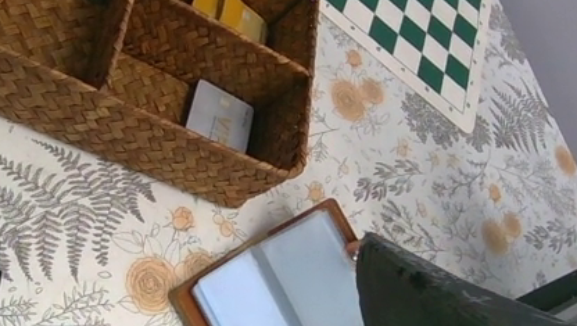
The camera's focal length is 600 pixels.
Between the point at column 144, row 287 and the point at column 576, row 78, which is nearer the lens?
The point at column 144, row 287.
Tell me the distance from the viewpoint to the point at column 208, row 101. A rough figure will do.
About 476 millimetres.
i need the depth for the point at column 304, row 316
A rough figure will do.
About 455 millimetres.
Which has more distance from the camera: the point at column 547, row 6 or the point at column 181, row 206?
The point at column 547, row 6.
Please report the distance between the lens and the point at column 128, row 232. A rough figure will do.
About 407 millimetres.
